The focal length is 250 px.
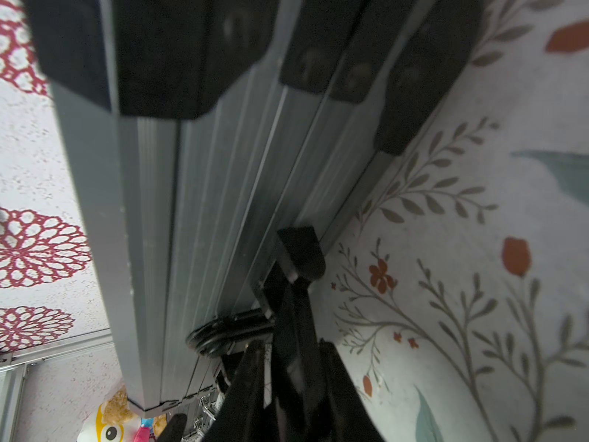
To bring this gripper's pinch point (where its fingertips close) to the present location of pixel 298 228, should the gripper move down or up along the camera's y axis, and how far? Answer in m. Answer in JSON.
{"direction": "up", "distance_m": 0.046}

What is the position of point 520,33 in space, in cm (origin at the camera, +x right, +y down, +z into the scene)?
(6.0, -4.6, 6.5)

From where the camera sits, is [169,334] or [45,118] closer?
[169,334]

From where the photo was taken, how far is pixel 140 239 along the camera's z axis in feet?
0.24

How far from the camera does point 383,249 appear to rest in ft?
0.35

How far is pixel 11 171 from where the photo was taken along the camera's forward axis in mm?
328

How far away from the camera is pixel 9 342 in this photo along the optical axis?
580mm

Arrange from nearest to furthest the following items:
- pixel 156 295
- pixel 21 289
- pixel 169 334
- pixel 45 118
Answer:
1. pixel 156 295
2. pixel 169 334
3. pixel 45 118
4. pixel 21 289

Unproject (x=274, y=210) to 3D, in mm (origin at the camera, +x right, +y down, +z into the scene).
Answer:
(-7, -4, 87)

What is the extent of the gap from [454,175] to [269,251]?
0.231 ft

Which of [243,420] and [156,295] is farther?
[156,295]

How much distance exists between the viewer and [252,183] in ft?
0.24

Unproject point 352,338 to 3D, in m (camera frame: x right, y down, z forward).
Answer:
(0.029, 0.055, 0.125)

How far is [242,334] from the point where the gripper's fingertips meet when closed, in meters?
0.04

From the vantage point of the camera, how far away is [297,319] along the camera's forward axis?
0.09 metres

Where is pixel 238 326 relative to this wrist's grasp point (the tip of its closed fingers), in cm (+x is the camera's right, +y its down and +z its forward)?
(-2.9, 0.2, 3.2)

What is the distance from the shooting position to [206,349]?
0.13 m

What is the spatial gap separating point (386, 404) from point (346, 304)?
4.2cm

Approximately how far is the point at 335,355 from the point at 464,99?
0.09m

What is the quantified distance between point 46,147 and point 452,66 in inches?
18.00

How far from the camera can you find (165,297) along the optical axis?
0.323 feet

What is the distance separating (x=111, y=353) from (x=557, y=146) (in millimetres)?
949

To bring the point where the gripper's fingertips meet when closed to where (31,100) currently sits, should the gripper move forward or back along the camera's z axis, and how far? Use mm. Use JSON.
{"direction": "forward", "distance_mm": 188}

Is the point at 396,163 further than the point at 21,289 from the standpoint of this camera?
No

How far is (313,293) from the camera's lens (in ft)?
0.49

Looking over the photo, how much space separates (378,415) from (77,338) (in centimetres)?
86.9

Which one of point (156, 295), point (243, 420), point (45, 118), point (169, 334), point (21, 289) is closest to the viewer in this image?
point (243, 420)
